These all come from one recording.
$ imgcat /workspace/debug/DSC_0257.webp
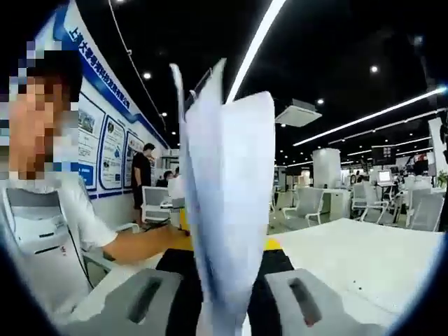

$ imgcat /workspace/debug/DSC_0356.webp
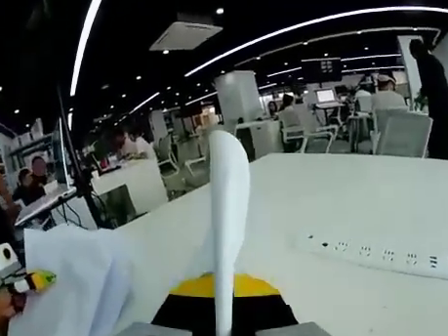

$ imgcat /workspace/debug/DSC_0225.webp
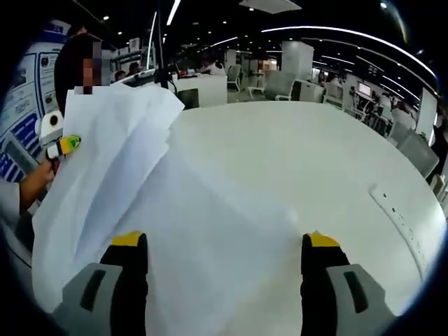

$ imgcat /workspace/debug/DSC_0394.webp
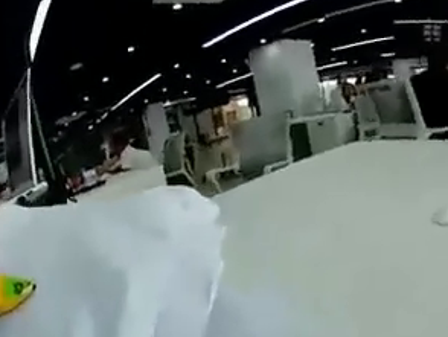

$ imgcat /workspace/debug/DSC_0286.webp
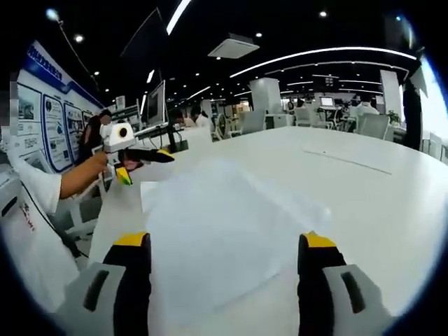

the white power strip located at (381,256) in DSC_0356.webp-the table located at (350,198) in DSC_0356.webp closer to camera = The white power strip.
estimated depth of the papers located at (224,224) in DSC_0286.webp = 18 cm.
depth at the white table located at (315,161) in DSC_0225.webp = 21 cm.
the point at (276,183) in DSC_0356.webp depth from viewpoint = 63 cm.
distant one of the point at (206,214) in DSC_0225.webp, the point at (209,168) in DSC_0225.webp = The point at (209,168) in DSC_0225.webp.
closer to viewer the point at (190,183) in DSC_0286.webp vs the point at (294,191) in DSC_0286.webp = The point at (294,191) in DSC_0286.webp.
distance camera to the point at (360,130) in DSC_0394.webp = 339 cm.
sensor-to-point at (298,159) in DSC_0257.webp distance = 539 cm.
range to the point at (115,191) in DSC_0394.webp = 189 cm.
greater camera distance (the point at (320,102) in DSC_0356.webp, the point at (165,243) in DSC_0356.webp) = The point at (320,102) in DSC_0356.webp.
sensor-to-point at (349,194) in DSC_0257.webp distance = 243 cm.
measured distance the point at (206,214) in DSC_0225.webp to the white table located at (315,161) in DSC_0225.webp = 19 cm.
